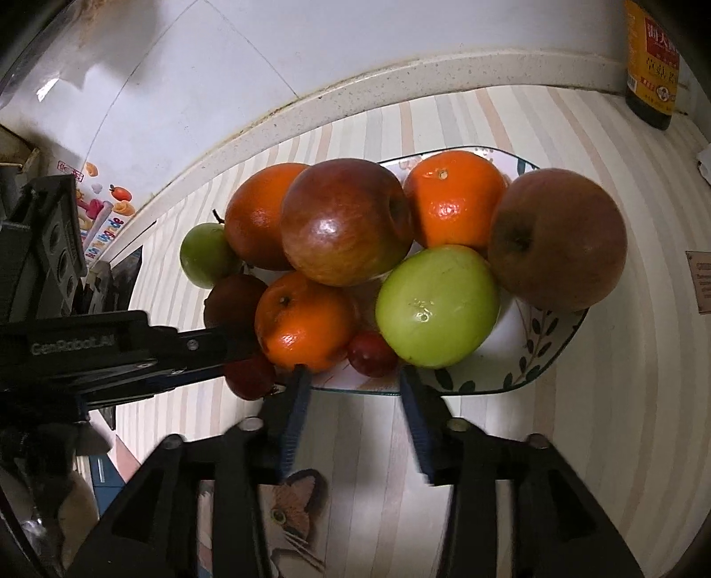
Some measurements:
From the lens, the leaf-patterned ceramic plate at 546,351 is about 10.4 centimeters away.
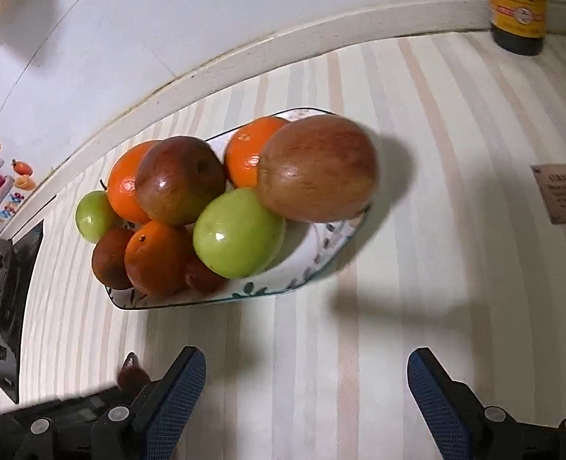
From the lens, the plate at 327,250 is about 18.1 centimeters away.
